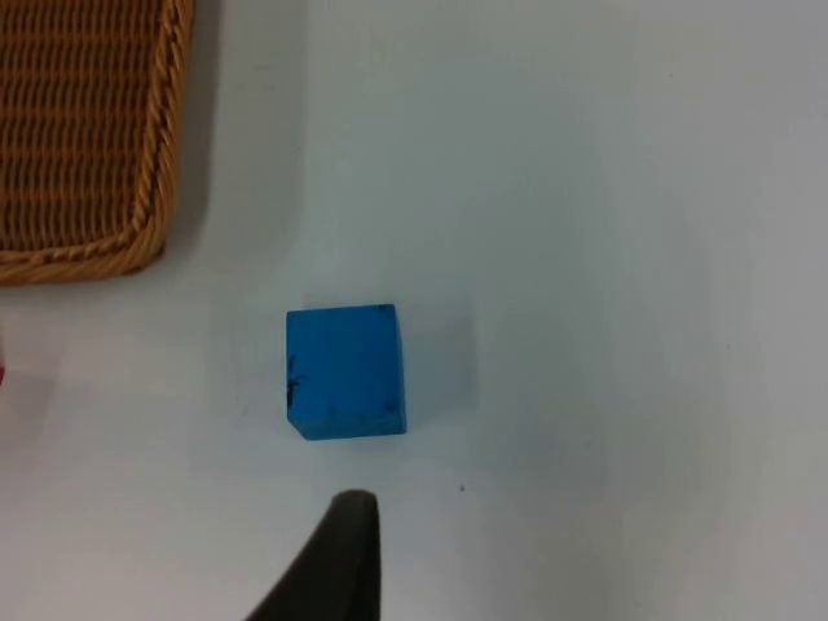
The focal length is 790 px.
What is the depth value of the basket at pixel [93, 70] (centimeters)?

Around 44.3 cm.

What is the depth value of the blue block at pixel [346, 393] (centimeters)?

Around 33.9 cm.

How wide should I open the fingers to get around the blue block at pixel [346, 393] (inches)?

Around 2.0 in.

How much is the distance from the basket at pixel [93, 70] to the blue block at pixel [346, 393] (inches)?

Around 9.8 in.

